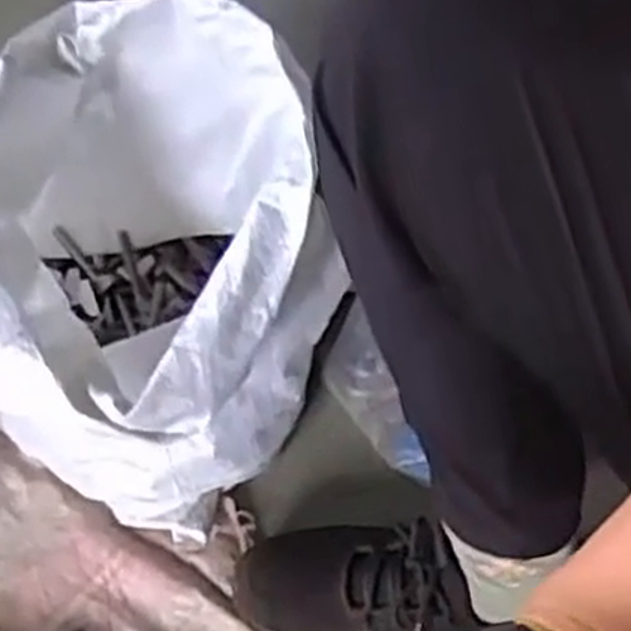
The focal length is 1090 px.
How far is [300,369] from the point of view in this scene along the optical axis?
2.388 ft

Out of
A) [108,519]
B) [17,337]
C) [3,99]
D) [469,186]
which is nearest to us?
[469,186]

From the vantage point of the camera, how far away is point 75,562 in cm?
71.0

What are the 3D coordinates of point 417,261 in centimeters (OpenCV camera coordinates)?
(4.1, -2.1, 44.4)

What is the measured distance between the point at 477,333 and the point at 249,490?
0.346 m

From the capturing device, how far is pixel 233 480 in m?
0.729

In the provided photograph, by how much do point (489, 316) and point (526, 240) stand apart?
0.122 feet

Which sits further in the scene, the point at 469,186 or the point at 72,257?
the point at 72,257

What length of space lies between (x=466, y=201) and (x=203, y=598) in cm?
38.2

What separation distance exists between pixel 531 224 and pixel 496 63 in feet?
0.204

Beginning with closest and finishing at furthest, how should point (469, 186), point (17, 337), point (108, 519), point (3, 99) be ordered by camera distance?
point (469, 186)
point (17, 337)
point (3, 99)
point (108, 519)

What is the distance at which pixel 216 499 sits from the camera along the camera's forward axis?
28.71 inches

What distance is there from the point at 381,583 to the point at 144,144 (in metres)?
0.314

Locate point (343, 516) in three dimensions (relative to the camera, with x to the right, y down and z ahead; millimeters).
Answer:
(19, 133, 712)

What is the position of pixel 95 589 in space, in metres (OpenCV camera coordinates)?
(-0.146, 0.181, 0.706)

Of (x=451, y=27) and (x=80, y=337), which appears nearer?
(x=451, y=27)

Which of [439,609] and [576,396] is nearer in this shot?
[576,396]

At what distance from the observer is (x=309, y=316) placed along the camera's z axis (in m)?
0.696

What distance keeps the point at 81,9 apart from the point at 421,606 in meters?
0.403

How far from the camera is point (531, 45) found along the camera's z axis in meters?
0.432

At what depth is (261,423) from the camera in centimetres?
72.9

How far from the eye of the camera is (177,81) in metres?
0.676

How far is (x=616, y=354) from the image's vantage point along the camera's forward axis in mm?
451
